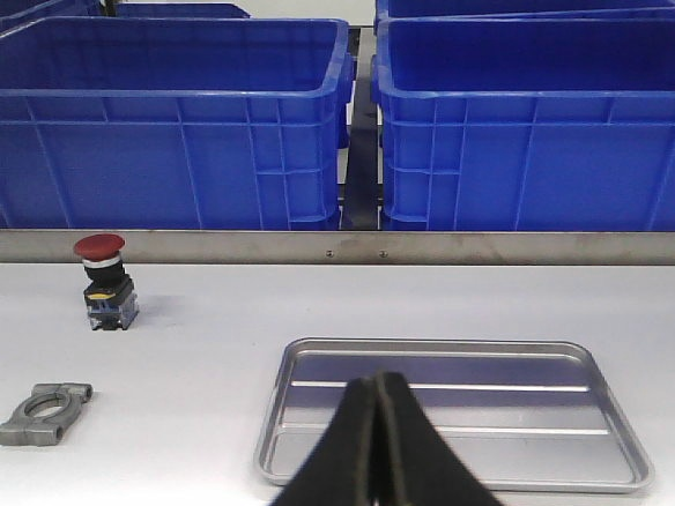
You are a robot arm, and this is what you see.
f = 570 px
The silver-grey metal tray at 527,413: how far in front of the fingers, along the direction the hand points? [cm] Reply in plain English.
The gripper's remaining advance to be level with the silver-grey metal tray at 527,413 is 23.2 centimeters.
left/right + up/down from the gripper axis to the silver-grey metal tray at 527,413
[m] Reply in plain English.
The sideways and vertical offset from the gripper's axis to the silver-grey metal tray at 527,413 is 0.105 meters to the right and 0.161 meters down.
